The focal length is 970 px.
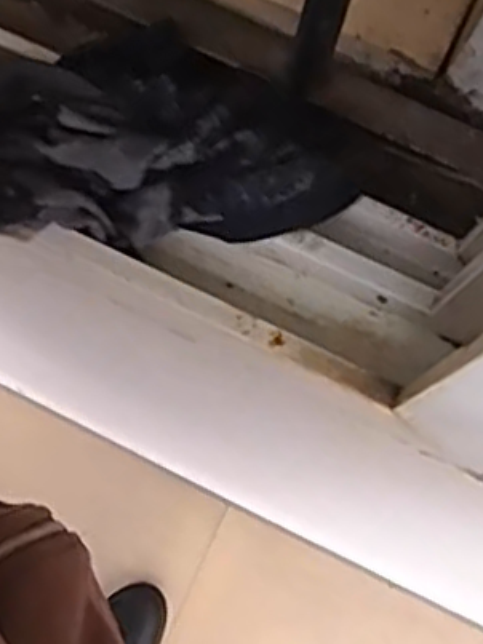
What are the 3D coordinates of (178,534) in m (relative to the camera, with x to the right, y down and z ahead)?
(-0.082, 0.273, 1.275)

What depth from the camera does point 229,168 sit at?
38.4 centimetres

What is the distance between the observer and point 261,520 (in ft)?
4.153

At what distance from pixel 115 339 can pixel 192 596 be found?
34.1 centimetres

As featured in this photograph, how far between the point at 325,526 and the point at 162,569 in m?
0.217

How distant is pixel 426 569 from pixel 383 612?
75 millimetres

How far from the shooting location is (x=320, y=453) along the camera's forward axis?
1.255 metres

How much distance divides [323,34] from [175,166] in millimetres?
85

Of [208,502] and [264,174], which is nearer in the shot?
[264,174]

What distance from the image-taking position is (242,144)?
15.18 inches

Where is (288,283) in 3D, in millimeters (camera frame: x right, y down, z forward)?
(21, -17, 426)

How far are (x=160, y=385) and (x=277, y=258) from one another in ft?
2.820

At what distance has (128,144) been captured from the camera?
0.384m

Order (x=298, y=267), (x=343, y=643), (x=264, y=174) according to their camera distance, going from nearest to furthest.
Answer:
(x=264, y=174) < (x=298, y=267) < (x=343, y=643)

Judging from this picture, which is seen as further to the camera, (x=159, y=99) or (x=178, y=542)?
(x=178, y=542)

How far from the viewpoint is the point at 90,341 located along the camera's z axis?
49.57 inches

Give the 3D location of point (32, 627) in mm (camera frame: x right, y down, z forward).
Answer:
(-89, 130, 423)

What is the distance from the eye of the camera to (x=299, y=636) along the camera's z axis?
1241mm

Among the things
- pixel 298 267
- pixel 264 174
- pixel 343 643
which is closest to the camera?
pixel 264 174

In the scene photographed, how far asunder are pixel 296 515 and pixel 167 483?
17.3 centimetres

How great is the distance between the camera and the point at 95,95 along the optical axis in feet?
1.320

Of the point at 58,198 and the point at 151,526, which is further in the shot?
the point at 151,526

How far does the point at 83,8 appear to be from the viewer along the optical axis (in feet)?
1.554
